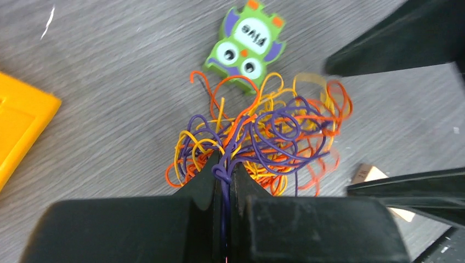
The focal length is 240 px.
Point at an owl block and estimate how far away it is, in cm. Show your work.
Position in the image: (249, 46)
Opposite edges: (220, 30), (278, 56)
Span in the image = √((278 - 220)² + (56 - 30)²) = 64 px
True span ≈ 5.3 cm
Depth = focal length × true span / span in the image = 240 × 5.3 / 64 = 19.9 cm
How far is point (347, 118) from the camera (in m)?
0.239
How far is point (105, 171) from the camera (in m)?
0.183
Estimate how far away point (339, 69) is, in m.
0.148
